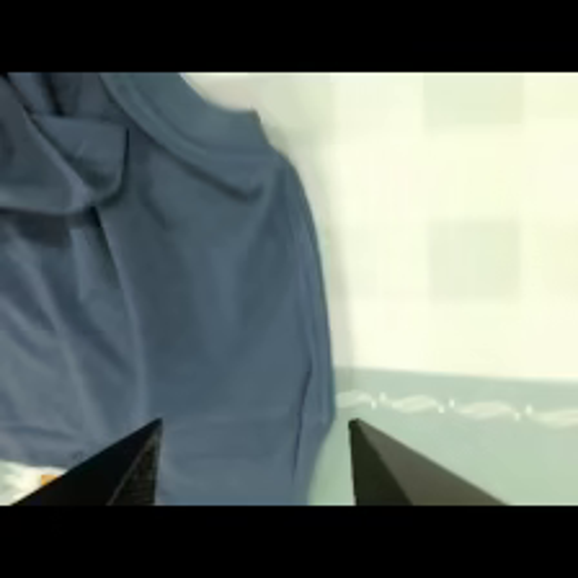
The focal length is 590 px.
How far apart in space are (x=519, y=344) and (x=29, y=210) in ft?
0.94

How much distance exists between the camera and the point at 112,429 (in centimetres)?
40.6

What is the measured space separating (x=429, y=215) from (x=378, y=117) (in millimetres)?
50

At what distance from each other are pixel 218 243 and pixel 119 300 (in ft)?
0.27

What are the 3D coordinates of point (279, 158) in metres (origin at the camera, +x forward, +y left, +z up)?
(0.292, -0.014, 0.080)

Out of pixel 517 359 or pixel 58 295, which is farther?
pixel 58 295

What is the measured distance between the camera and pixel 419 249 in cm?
27.9

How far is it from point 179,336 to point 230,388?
4.4cm

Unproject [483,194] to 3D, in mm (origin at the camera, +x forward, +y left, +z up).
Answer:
(258, -101, 55)

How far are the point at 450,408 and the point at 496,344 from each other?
43mm

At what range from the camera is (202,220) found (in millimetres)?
325

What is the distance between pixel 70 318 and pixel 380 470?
27.4 centimetres

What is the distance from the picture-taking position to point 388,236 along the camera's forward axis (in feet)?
0.93

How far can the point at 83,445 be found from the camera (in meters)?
0.43

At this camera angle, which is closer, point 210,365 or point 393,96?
point 393,96

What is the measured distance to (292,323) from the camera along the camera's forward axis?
1.061 feet

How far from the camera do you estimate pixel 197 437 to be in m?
0.38

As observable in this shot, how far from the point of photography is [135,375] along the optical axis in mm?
379

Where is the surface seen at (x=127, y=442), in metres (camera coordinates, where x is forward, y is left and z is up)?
(0.170, 0.035, -0.035)

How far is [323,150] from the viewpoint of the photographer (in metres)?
0.28
